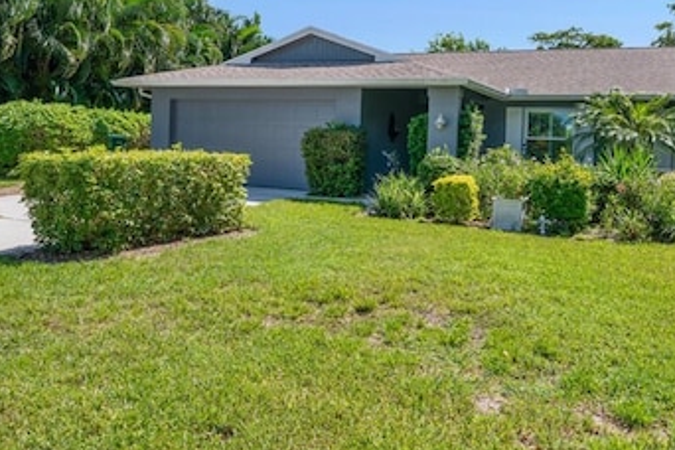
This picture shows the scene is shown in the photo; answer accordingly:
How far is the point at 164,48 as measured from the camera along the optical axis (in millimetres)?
24469

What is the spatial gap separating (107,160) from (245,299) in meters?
2.88

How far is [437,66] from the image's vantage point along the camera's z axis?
1943cm

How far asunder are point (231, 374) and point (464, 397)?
1493 mm

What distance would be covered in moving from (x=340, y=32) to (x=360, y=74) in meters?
3.13

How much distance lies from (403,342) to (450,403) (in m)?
1.07

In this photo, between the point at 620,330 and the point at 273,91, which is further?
the point at 273,91

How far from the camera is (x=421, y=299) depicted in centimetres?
596

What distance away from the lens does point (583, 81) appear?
16.7 m

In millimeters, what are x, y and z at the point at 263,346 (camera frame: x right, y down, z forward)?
(-527, 875, 4844)

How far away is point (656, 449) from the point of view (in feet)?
11.1

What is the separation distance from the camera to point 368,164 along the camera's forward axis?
1587 centimetres

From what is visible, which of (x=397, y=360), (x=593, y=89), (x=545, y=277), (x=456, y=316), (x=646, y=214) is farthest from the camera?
(x=593, y=89)

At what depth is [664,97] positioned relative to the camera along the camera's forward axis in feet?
45.6

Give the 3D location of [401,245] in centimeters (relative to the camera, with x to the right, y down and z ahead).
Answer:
(83, 26, 833)

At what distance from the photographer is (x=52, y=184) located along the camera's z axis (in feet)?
25.1

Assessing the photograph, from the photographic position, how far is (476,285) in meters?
6.38

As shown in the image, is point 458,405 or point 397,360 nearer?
point 458,405

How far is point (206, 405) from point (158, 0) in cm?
2324

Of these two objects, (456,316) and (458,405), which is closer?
(458,405)

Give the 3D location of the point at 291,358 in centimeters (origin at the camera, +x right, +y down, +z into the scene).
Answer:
(-31, 92, 462)

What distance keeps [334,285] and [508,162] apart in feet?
23.9

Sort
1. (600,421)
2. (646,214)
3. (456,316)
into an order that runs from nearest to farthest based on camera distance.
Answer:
1. (600,421)
2. (456,316)
3. (646,214)
